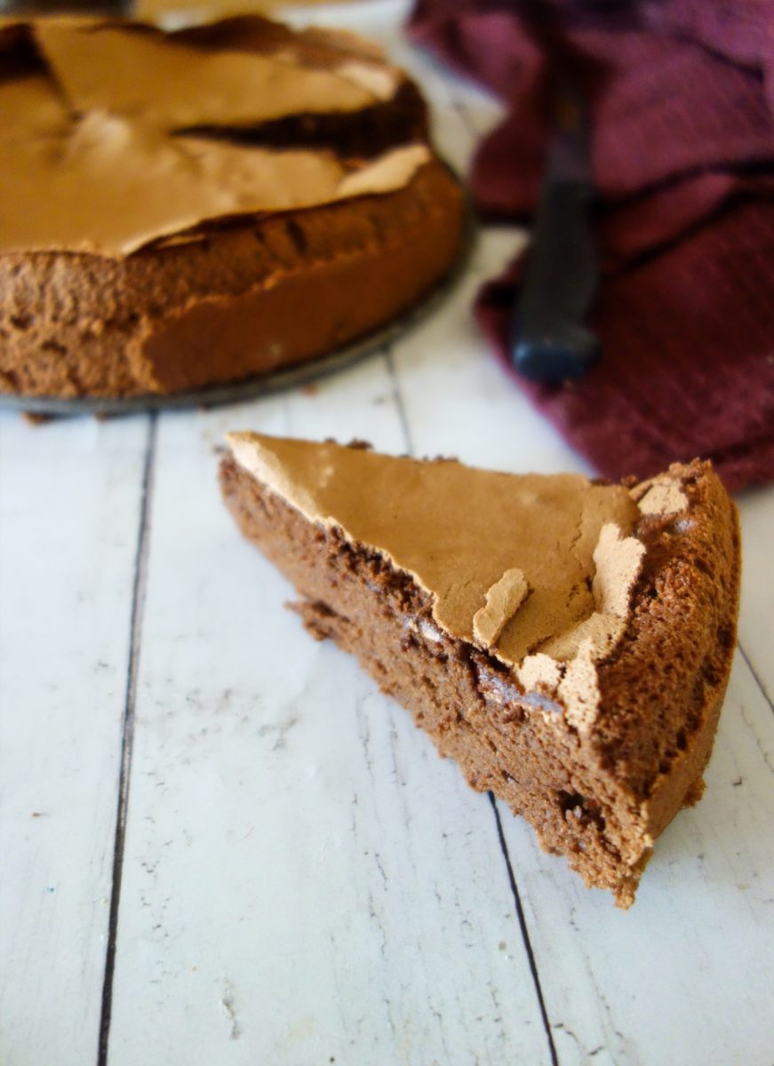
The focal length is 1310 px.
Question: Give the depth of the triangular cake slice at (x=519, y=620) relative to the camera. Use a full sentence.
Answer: From the viewpoint of this photo, the triangular cake slice at (x=519, y=620) is 25.7 centimeters away.

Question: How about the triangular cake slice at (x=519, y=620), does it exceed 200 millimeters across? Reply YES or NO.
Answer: NO

